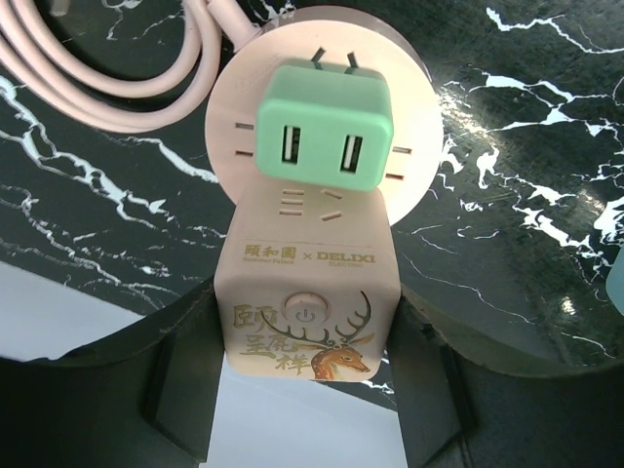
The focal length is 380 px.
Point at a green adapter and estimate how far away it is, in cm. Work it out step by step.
Pixel: (324, 116)
Endpoints: (256, 114), (392, 134)
Size in the image = sqrt((392 - 256)^2 + (134 - 114)^2) = 137 px
Actual size ≈ 3.9 cm
Depth = focal length * actual size / size in the image = 380 * 3.9 / 137 = 10.8 cm
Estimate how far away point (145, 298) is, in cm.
27.8
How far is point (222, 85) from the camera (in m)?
0.145
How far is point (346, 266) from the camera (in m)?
0.112
